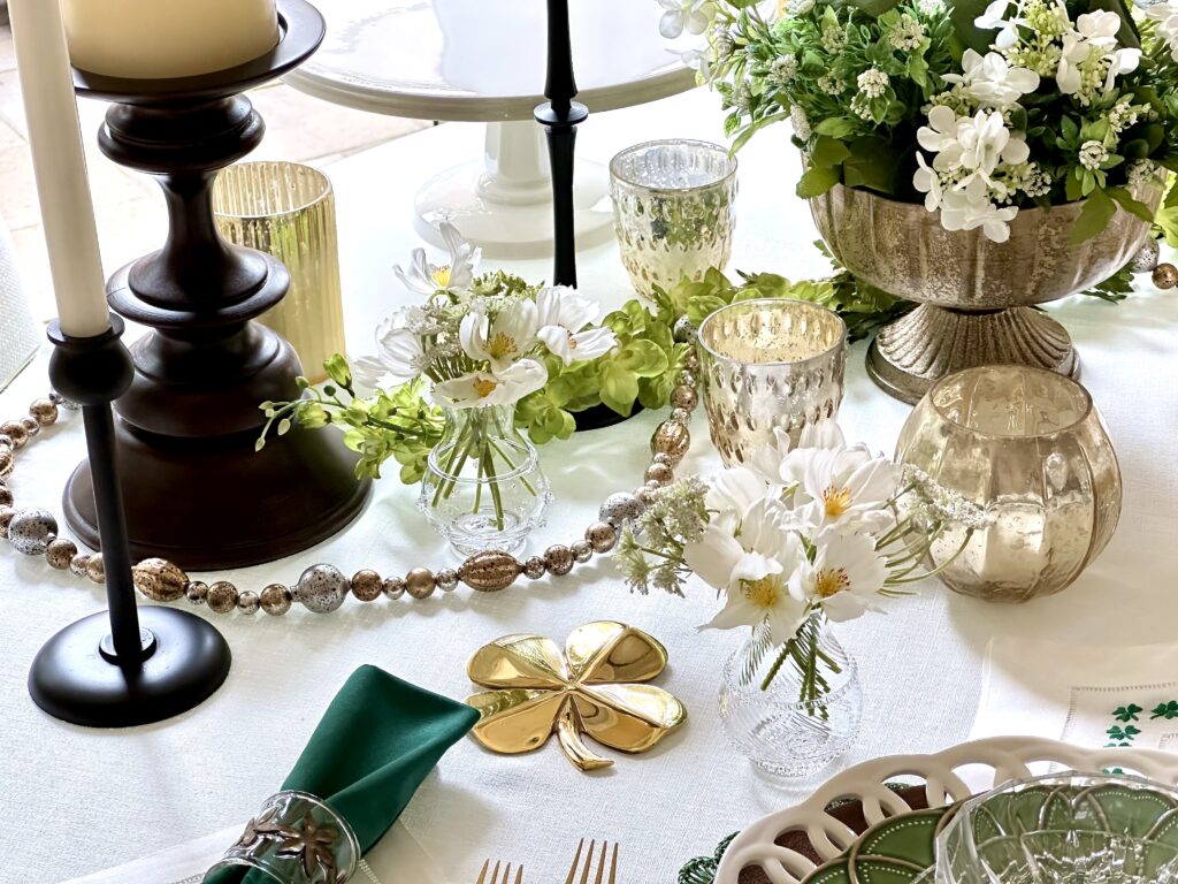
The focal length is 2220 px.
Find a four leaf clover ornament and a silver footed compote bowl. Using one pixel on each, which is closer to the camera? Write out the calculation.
Four leaf clover ornament: at (573, 693), depth ~ 106.3 cm
Silver footed compote bowl: at (971, 283), depth ~ 120.6 cm
Compare the depths: 106.3 < 120.6
Answer: four leaf clover ornament
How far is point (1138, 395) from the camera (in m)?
1.281
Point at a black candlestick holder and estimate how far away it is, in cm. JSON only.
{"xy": [120, 635], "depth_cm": 106.5}
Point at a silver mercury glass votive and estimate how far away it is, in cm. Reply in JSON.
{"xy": [770, 372], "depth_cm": 115.2}
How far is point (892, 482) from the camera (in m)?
0.982
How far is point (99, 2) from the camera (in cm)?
106.3
